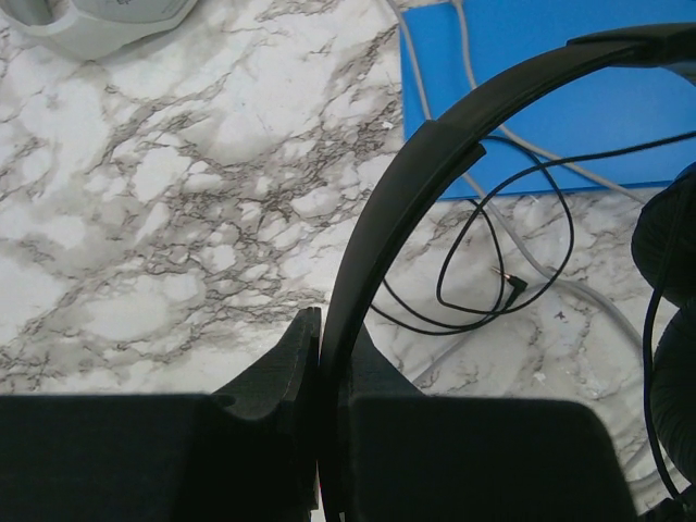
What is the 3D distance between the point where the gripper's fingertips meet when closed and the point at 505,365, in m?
0.209

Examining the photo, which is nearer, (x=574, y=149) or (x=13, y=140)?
(x=574, y=149)

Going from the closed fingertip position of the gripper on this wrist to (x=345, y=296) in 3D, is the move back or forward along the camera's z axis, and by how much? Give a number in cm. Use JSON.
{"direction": "back", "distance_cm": 5.9}

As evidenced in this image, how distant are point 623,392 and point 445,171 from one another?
300 millimetres

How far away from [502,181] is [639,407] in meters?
0.186

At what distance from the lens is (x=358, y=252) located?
91mm

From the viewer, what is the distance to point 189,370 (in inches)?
13.86

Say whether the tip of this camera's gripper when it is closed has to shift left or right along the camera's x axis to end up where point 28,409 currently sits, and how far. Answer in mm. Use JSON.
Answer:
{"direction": "left", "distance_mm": 18}

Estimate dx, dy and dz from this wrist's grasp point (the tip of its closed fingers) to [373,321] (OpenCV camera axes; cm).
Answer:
(2.4, 2.4, 18.1)

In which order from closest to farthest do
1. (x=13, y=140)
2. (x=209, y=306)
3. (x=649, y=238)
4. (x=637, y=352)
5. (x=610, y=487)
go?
1. (x=610, y=487)
2. (x=649, y=238)
3. (x=637, y=352)
4. (x=209, y=306)
5. (x=13, y=140)

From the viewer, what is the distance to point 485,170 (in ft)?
1.037

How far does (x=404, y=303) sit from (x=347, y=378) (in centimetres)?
24.5

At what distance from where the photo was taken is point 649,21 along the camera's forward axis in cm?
29.6

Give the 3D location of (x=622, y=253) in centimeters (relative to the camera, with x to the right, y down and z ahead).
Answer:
(19.5, -0.9, 30.5)

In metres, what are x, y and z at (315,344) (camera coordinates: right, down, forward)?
(-0.009, 0.020, 0.107)

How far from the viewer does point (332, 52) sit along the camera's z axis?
0.353 meters

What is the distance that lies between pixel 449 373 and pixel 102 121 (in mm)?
374

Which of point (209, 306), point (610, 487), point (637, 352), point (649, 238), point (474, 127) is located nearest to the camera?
point (610, 487)

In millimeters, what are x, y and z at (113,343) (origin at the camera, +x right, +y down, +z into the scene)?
(-206, 66, 365)

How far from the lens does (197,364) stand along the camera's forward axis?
1.152 ft

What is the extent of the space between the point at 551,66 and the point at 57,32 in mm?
404

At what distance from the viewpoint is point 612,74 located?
29.9 cm

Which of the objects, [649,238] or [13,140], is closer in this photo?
[649,238]

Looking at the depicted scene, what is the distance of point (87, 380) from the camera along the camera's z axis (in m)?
0.367

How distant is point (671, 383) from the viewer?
13.1 centimetres

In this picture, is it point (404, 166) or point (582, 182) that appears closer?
point (404, 166)

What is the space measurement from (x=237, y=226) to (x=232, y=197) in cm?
2.6
